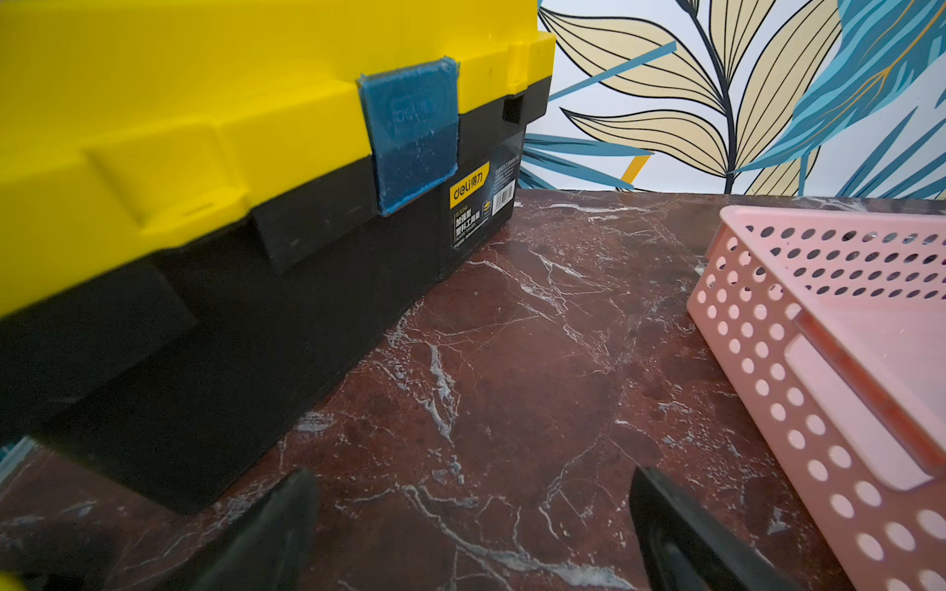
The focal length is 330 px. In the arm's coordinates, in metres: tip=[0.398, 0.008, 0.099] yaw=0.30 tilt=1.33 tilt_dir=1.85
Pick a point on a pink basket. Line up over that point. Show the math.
Pink basket: pixel (816, 306)
Going straight down, the gripper lands at: (460, 566)
Offset right in the picture ≈ 0.168 m
Offset up in the picture ≈ 0.079 m
Picture right, in the arm's axes = (cos(yaw), sin(yaw)) = (cos(0.30), sin(0.30)) = (0.955, 0.296)
Picture up, in the arm's axes = (-sin(yaw), cos(yaw)) = (-0.296, 0.955)
Move = offset right * picture right + offset up * picture up = 0.168 * (0.955, 0.296) + 0.079 * (-0.296, 0.955) = (0.137, 0.125) m
Goal = tip + move = (0.398, 0.008) + (0.137, 0.125) = (0.535, 0.133) m
Length of the move = sqrt(0.137^2 + 0.125^2) = 0.185 m
Lined up to begin with (within 0.02 m)? 0.185 >= 0.02, so no
